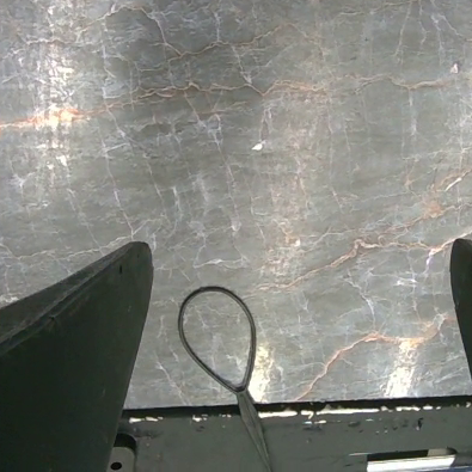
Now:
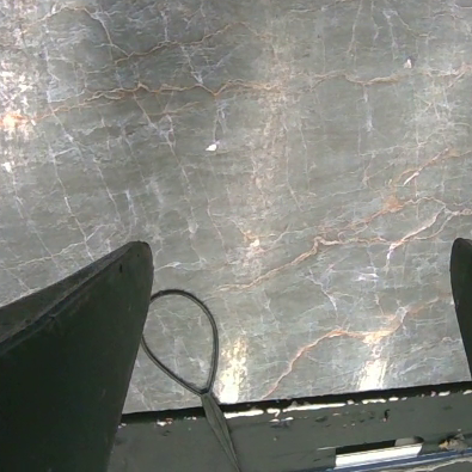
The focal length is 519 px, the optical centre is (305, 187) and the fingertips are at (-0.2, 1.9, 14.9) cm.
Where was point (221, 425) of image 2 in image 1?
[255, 424]
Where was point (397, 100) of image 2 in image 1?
[442, 105]
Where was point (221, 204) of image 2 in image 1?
[264, 204]
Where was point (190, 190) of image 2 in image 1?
[235, 188]
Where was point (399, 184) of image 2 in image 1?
[441, 189]
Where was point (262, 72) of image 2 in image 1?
[310, 73]
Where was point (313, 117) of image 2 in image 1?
[358, 120]
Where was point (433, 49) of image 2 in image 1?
out of view
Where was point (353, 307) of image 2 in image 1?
[390, 312]
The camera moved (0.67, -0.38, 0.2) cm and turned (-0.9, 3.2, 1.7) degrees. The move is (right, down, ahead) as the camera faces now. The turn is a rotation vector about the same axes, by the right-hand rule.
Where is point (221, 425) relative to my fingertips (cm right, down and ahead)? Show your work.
Same point in image 1: (255, 424)
Lens distortion: small
With the camera's turn undone = (255, 424) rotated by (0.9, -3.2, -1.7) degrees = (233, 418)
Parallax in x = 233 - 221 = 12 px
Pixels from centre = 233 - 305 = -72 px
Depth = (focal length * move right - pixels from centre * move ahead) / parallax = (519 * 0.67 - (-72) * 0.2) / 12 = (347.73 - (-14.4)) / 12 = 362.13 / 12 = 30.2 cm
Right of the camera ~ -4.9 cm
Down from the camera ~ 14.0 cm
From the fingertips = (right, down, depth) - fingertips = (-4.9, 14.0, 30.2) - (-0.2, 1.9, 14.9) = (-4.7, 12.1, 15.3) cm
Between the fingers? no
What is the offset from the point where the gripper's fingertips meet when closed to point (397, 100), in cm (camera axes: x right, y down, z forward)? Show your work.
Same point in image 1: (442, 105)
Lens distortion: small
With the camera's turn undone = (442, 105) rotated by (0.9, -3.2, -1.7) degrees = (409, 94)
Parallax in x = 409 - 397 = 12 px
Pixels from centre = 409 - 305 = 104 px
Depth = (focal length * move right - pixels from centre * move ahead) / parallax = (519 * 0.67 - 104 * 0.2) / 12 = (347.73 - 20.8) / 12 = 326.93 / 12 = 27.2 cm
Right of the camera = (x - centre x) * depth / focal length = (397 - 305) * 27.2 / 519 = 4.8 cm
Down from the camera = (y - centre y) * depth / focal length = (100 - 187) * 27.2 / 519 = -4.6 cm
From the fingertips = (right, down, depth) - fingertips = (4.8, -4.6, 27.2) - (-0.2, 1.9, 14.9) = (5.0, -6.5, 12.3) cm
Between the fingers? no
